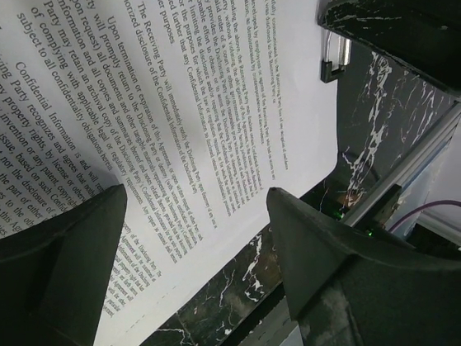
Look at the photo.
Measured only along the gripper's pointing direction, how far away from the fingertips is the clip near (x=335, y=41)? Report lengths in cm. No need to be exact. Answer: 10 cm.
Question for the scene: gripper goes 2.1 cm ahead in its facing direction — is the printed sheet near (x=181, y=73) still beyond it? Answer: Yep.
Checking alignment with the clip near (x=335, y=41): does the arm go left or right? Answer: Right.
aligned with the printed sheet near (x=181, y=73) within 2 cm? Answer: Nope.
